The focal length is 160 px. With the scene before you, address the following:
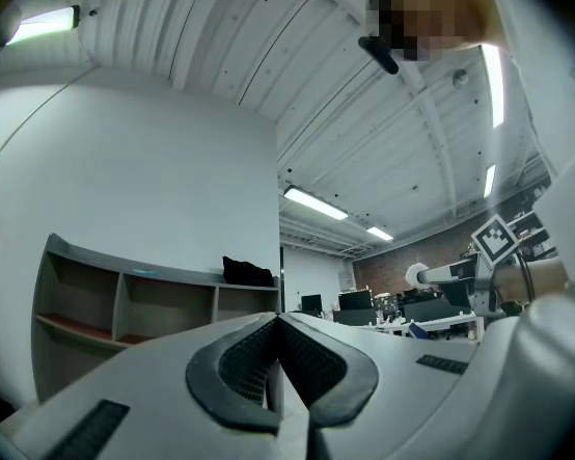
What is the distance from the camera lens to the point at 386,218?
11.397 feet

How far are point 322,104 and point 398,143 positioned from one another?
1177 millimetres

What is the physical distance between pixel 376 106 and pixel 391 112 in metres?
0.22

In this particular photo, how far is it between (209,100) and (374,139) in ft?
6.12

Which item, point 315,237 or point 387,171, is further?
point 315,237

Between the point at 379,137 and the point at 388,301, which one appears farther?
the point at 388,301

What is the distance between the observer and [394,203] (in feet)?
9.54

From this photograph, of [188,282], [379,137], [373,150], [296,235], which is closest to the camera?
[188,282]

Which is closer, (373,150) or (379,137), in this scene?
(379,137)

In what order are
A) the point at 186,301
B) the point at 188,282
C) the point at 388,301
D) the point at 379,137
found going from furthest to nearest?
the point at 388,301
the point at 379,137
the point at 186,301
the point at 188,282

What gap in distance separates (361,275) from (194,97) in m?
6.01

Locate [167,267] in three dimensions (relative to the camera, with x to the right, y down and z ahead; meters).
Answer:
(-0.460, 0.146, 0.493)

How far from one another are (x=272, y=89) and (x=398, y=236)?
512.9cm

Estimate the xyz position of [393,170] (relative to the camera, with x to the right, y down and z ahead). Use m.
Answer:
(1.672, -0.919, 2.119)

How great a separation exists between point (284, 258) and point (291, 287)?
2.597 ft

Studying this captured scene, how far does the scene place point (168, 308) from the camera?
44.8cm

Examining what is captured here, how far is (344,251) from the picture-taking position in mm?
4993

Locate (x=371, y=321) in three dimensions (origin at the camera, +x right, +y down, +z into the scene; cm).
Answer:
(124.5, 133.3, 196.6)

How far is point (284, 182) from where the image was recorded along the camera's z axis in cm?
232.3

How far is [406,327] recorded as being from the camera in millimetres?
1535

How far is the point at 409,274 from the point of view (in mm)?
266

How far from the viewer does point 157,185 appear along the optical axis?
565 mm

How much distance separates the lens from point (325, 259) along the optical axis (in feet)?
16.36
